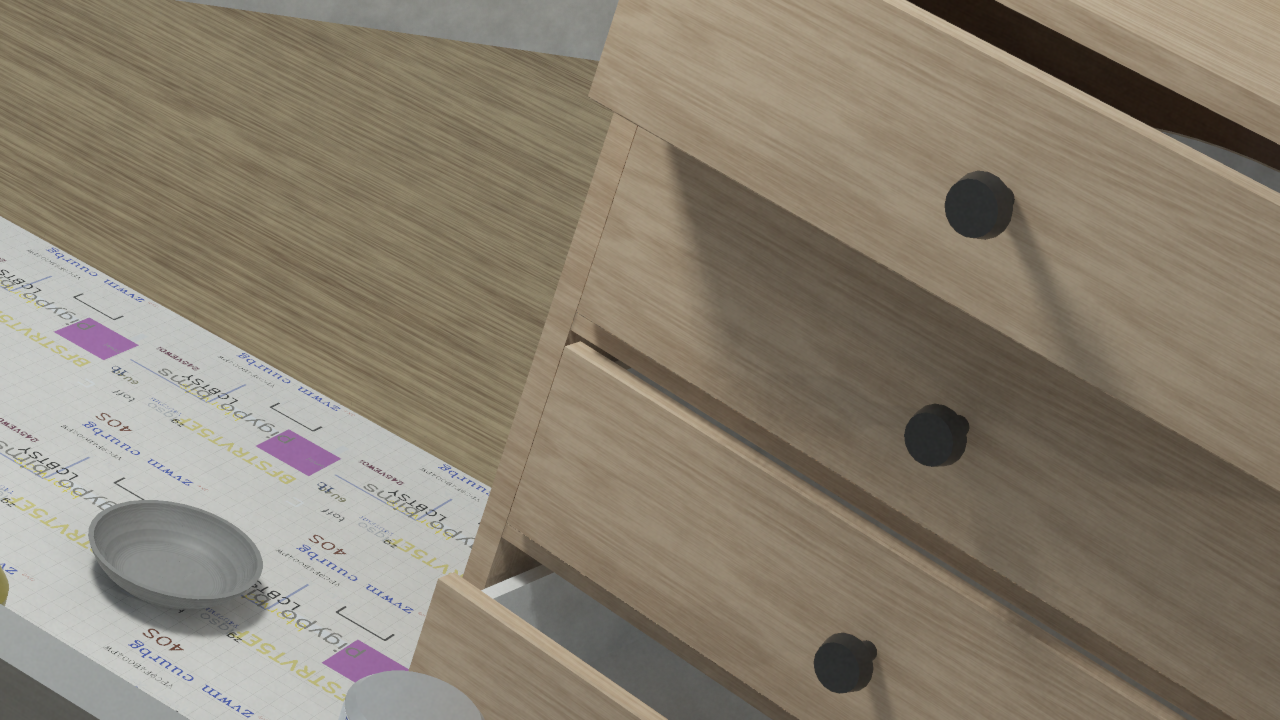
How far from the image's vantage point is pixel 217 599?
142.4 centimetres

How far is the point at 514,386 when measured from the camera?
3.288m

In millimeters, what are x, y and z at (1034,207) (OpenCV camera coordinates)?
(159, -61, 1091)

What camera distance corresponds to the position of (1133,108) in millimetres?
1312

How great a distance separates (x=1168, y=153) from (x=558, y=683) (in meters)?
0.412

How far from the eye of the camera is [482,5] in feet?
14.047

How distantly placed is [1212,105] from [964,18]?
0.267 m

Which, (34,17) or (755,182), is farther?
(34,17)

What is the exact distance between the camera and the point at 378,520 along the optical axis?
1589mm

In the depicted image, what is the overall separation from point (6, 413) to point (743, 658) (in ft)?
1.693

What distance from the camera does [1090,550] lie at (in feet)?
3.819

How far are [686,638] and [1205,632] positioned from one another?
268 mm

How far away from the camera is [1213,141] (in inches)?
50.84

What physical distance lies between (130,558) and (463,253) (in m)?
2.136

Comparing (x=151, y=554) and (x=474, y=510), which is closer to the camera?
(x=151, y=554)

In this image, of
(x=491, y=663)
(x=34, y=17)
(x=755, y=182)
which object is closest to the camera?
(x=755, y=182)

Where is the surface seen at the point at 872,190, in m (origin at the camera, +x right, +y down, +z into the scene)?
(0.097, -0.071, 1.133)

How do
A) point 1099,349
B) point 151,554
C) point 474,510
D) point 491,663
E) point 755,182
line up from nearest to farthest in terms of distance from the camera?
point 1099,349, point 755,182, point 491,663, point 151,554, point 474,510

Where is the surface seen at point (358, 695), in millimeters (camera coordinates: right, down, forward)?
(-125, 149, 1204)

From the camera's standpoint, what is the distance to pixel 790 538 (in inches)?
49.30

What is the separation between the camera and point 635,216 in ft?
4.158

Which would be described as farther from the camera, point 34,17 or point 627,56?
point 34,17

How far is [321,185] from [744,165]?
2.523 meters
